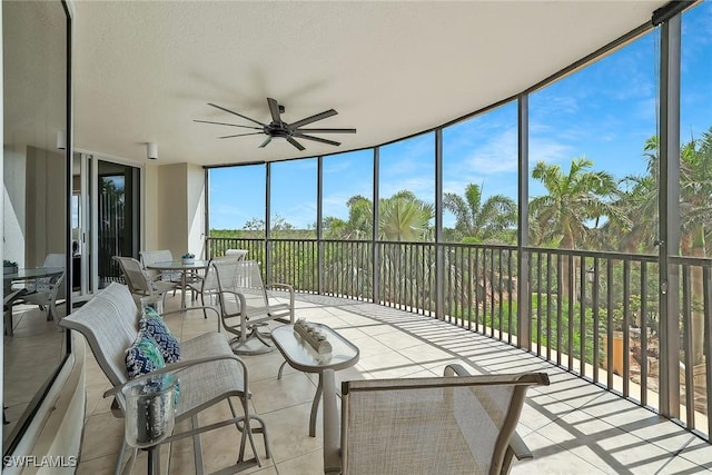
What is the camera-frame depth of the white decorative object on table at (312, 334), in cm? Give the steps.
Opposite edges: (295, 321), (331, 352)
Real size across the view ≈ 30.9 cm
Size in the image = √((331 - 295)² + (352 - 321)²) = 48 px
Focal length ≈ 330 px
Distance from the camera = focal length × real size / size in the image = 330 × 30.9 / 48 = 212.4 cm
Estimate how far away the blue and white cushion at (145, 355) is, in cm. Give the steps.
Opposite edges: (140, 332), (154, 371)
Real size across the view ≈ 19.4 cm
Size in the image = √((154 - 140)² + (371 - 332)²) = 41 px
Distance from the camera = focal length × real size / size in the image = 330 × 19.4 / 41 = 156.1 cm
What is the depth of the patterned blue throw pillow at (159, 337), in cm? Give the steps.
Opposite edges: (144, 308), (177, 361)
Real size across the view ≈ 35.8 cm
Size in the image = √((177 - 144)² + (361 - 308)²) = 62 px
Distance from the camera = focal length × real size / size in the image = 330 × 35.8 / 62 = 190.5 cm
